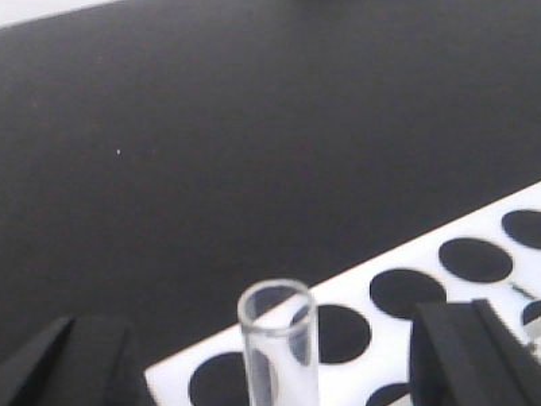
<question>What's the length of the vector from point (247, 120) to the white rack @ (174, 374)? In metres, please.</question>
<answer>~0.317 metres</answer>
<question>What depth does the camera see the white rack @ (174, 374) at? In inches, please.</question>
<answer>~7.1 inches</answer>
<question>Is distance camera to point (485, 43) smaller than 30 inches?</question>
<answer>yes</answer>
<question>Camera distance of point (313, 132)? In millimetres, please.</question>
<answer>~462 millimetres</answer>
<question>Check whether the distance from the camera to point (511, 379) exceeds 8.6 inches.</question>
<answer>no</answer>
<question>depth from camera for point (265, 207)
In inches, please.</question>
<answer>~15.6 inches</answer>
